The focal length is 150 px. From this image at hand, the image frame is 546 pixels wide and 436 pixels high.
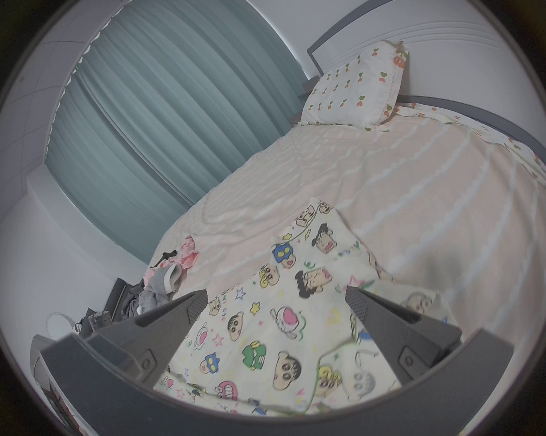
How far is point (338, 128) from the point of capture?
0.52 meters

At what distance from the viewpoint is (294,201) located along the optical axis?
376 millimetres

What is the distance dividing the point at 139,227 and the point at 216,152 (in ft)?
4.94

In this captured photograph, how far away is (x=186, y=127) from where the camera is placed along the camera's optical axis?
1069mm

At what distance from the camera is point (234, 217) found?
0.52 metres

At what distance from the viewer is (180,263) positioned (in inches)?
19.07

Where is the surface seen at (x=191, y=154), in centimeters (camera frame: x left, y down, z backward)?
(77.1, -60.2, -122.1)

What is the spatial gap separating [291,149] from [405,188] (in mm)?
555

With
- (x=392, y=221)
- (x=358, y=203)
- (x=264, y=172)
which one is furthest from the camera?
(x=264, y=172)

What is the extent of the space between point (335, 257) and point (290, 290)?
3.72 inches

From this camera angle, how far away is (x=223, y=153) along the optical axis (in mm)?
1275

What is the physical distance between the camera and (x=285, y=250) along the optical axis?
27.6 centimetres

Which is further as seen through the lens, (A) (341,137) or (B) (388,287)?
(A) (341,137)

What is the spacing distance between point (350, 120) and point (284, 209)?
1.414 feet

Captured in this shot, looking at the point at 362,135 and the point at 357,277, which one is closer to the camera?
the point at 357,277

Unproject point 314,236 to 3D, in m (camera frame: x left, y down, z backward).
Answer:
(-0.076, 0.033, -0.258)

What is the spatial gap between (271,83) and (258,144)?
59.8 centimetres

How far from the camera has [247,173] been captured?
2.750 feet

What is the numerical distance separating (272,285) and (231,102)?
1.40m

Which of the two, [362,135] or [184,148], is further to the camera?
[184,148]

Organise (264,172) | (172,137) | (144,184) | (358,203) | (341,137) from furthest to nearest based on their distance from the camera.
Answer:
(144,184), (172,137), (264,172), (341,137), (358,203)

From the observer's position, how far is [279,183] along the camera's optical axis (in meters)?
0.49

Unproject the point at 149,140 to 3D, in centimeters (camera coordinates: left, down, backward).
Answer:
(118.2, -74.5, -104.4)
